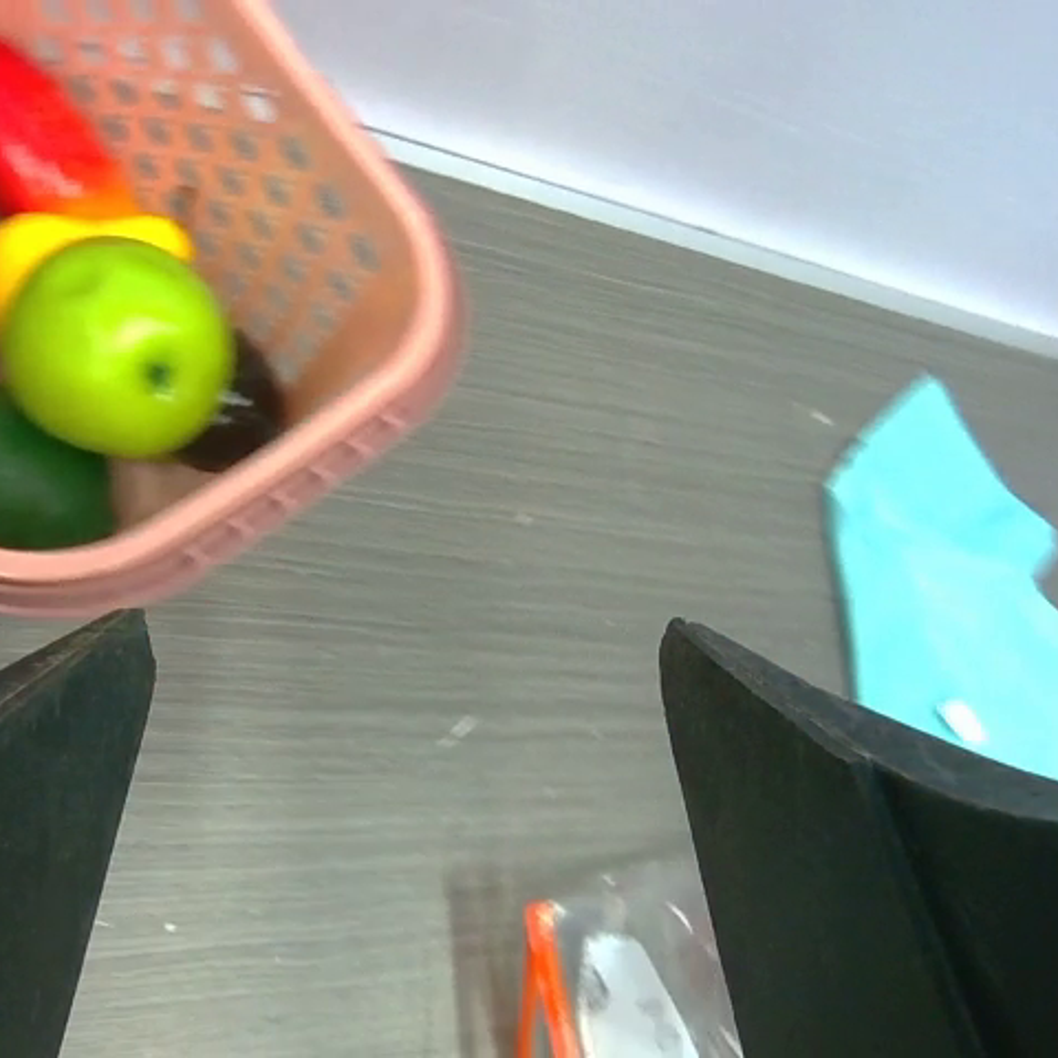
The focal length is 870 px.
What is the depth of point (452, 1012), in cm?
40.3
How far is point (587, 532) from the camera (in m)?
0.499
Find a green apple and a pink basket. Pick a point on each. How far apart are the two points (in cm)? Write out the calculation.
Green apple: pixel (115, 336), depth ~ 28.5 cm
Pink basket: pixel (320, 252), depth ~ 32.9 cm
Offset across the image ~ 7.6 cm
Depth offset = 32.9 - 28.5 = 4.4 cm
Straight-line distance = sqrt(offset across the image**2 + depth offset**2) = sqrt(7.6**2 + 4.4**2) = 8.8 cm
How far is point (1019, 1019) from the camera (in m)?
0.065
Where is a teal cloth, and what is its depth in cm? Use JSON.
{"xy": [942, 552], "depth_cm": 60.5}
